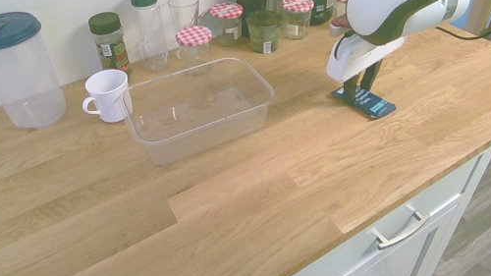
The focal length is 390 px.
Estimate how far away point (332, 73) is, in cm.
68.5
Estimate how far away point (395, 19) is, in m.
0.489
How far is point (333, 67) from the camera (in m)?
0.678
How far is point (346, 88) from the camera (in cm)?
76.5
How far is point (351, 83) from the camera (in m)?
0.743
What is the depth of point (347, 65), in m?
0.664
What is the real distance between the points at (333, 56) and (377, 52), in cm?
10.3
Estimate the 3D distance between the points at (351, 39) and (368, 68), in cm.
14.3
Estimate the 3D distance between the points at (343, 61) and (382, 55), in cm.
12.4
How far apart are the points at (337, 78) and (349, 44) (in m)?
0.063
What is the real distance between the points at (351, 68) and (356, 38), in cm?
5.2
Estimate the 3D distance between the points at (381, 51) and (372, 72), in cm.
6.0
